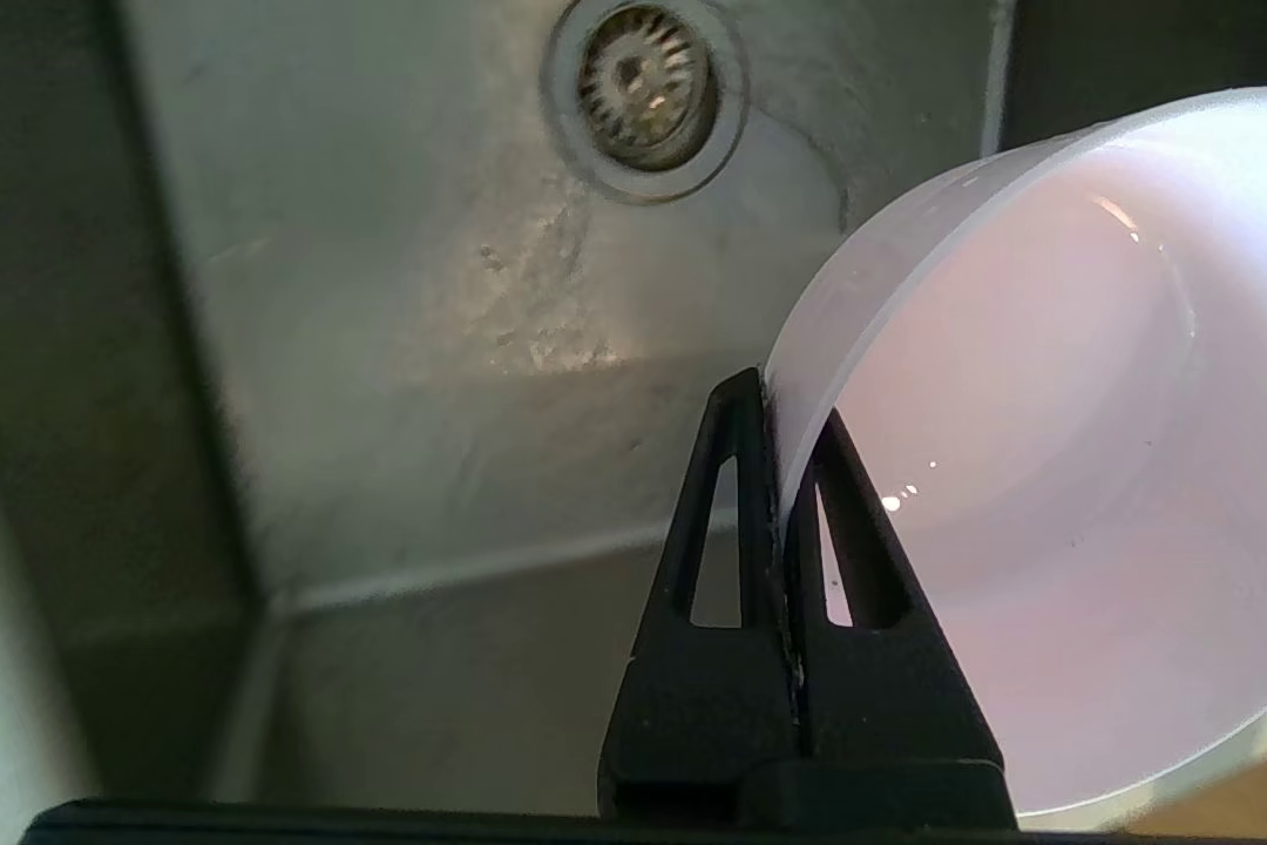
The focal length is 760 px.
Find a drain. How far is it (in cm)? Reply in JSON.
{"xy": [643, 88], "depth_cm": 41.8}
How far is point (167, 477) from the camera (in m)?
0.309
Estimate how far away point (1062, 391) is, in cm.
17.4
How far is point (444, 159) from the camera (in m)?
0.387
